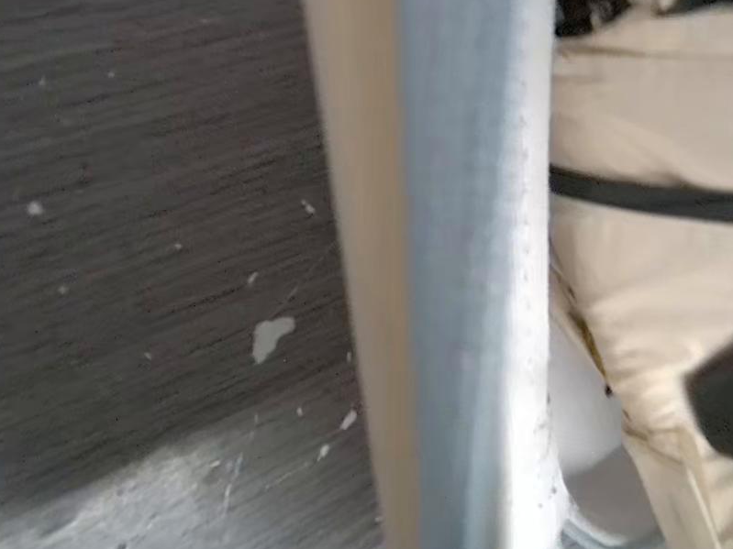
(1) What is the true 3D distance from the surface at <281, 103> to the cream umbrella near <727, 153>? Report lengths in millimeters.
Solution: I get 84 millimeters.
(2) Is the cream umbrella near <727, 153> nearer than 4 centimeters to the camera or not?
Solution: No.
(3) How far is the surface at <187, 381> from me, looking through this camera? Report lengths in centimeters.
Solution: 13.2 centimeters from the camera.
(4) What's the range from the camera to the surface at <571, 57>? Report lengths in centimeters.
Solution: Looks like 10.1 centimeters.
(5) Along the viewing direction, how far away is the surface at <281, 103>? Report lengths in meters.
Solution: I'd say 0.128 meters.
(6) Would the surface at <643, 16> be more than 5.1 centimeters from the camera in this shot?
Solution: Yes.
